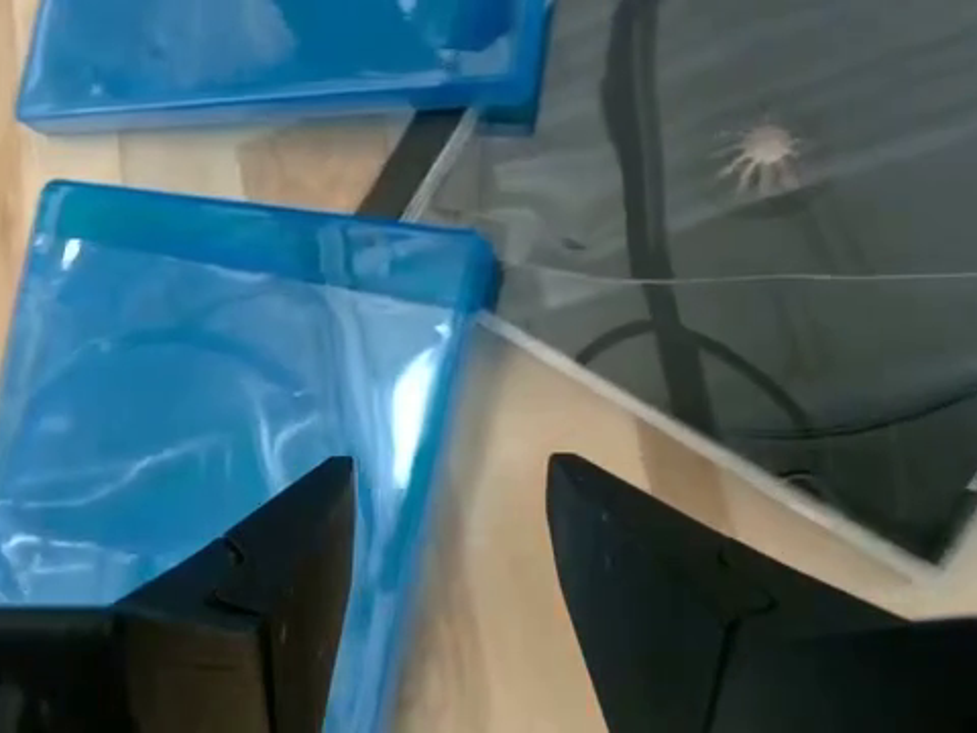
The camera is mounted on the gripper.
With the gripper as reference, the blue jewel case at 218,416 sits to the left.
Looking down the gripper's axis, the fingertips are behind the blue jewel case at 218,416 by 5.0 cm.
